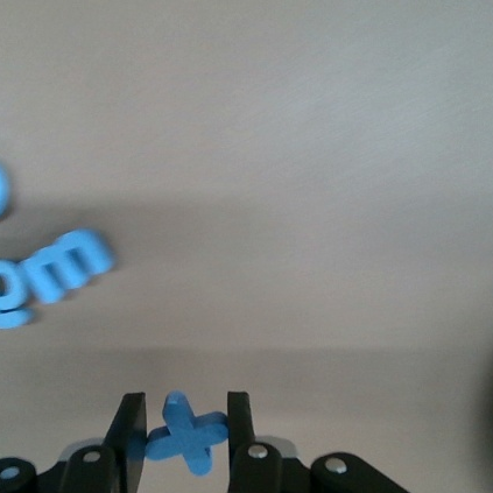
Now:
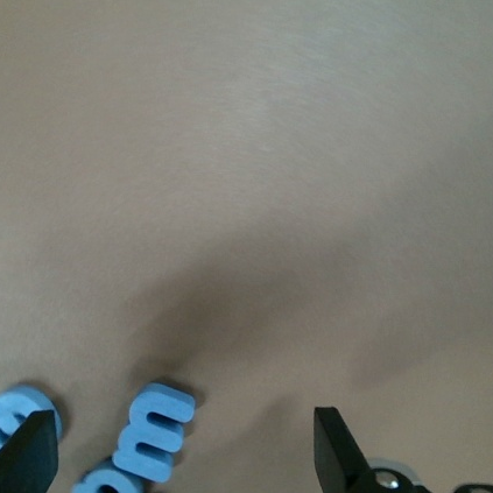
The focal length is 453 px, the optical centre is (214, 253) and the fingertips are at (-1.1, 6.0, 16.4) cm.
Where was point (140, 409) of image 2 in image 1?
[67, 242]
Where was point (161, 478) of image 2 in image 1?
[47, 300]
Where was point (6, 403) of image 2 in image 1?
out of view
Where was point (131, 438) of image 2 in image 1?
[46, 257]
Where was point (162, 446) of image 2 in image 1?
[63, 279]
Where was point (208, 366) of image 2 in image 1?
[138, 247]
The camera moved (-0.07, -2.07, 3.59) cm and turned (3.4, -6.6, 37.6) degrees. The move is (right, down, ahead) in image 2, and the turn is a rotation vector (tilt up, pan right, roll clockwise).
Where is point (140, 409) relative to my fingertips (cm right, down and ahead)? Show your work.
Match in image 1: (67, 242)
Lens distortion: small
Corrected for the turn = (67, 242) rotated by (-3.4, 6.6, -37.6) degrees = (150, 341)
Shift in y = 341 − 409 = -68 px
Pixels from centre = 341 − 253 = 88 px
Depth = (focal length × move down − pixels from centre × move ahead) ÷ shift = (453 × (-2.07) − 88 × 3.59) ÷ (-68) = (-937.71 − 315.92) ÷ (-68) = -1253.63 ÷ (-68) = 18.4 cm
Right of the camera = (x − centre x) × depth ÷ focal length = (140 − 214) × 18.4 ÷ 453 = -3.0 cm
Down from the camera = (y − centre y) × depth ÷ focal length = (409 − 253) × 18.4 ÷ 453 = 6.3 cm
Offset = (right, down, depth) − fingertips = (-3.0, 6.3, 18.4) − (-1.1, 6.0, 16.4) = (-1.9, 0.3, 2.0) cm
Is that point where the fingertips would close? no
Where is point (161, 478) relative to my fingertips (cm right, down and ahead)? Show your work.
Match in image 1: (47, 300)
Lens distortion: small
Corrected for the turn = (47, 300) rotated by (-3.4, 6.6, -37.6) degrees = (169, 399)
Shift in y = 399 − 478 = -79 px
Pixels from centre = 399 − 253 = 146 px
Depth = (focal length × move down − pixels from centre × move ahead) ÷ shift = (453 × (-2.07) − 146 × 3.59) ÷ (-79) = (-937.71 − 524.14) ÷ (-79) = -1461.85 ÷ (-79) = 18.5 cm
Right of the camera = (x − centre x) × depth ÷ focal length = (161 − 214) × 18.5 ÷ 453 = -2.2 cm
Down from the camera = (y − centre y) × depth ÷ focal length = (478 − 253) × 18.5 ÷ 453 = 9.2 cm
Offset = (right, down, depth) − fingertips = (-2.2, 9.2, 18.5) − (-1.1, 6.0, 16.4) = (-1.1, 3.2, 2.1) cm
Is that point where the fingertips would close? no
